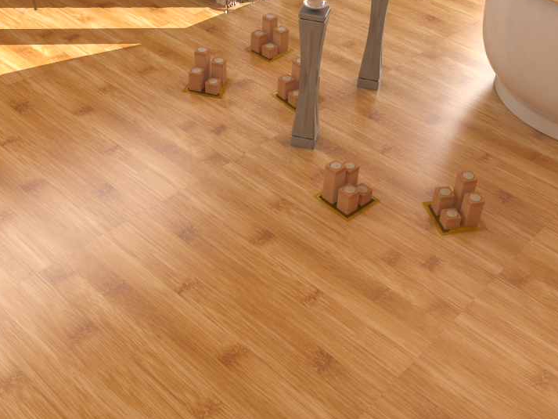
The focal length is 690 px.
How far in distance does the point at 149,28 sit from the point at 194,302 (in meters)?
1.44

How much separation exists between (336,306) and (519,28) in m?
1.05

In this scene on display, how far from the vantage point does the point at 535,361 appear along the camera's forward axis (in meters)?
1.62

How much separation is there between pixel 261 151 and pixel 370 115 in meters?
0.43

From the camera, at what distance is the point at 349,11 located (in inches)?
116

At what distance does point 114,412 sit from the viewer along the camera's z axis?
58.6 inches

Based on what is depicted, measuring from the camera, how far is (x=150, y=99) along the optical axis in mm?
2374

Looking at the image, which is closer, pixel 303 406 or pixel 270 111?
pixel 303 406

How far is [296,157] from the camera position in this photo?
2165mm

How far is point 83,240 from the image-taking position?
1862mm

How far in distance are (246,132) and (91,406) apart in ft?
3.43

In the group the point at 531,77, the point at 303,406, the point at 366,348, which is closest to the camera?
the point at 303,406

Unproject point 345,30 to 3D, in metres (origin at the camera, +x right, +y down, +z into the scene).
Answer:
(0.27, -0.73, 2.82)

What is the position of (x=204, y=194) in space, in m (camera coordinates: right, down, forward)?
(-0.21, -0.04, 2.02)

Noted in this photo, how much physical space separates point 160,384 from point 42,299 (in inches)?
15.4

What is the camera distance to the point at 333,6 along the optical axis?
9.78 feet

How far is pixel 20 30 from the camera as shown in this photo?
2694mm

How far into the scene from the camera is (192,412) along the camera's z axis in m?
1.49

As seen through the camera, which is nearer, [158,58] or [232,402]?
[232,402]

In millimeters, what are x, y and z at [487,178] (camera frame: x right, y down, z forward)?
(647, -94, 2125)

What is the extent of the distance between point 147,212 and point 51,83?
78 cm

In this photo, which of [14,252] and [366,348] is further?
[14,252]

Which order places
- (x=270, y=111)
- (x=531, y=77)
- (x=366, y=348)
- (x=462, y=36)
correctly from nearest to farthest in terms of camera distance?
(x=366, y=348)
(x=531, y=77)
(x=270, y=111)
(x=462, y=36)
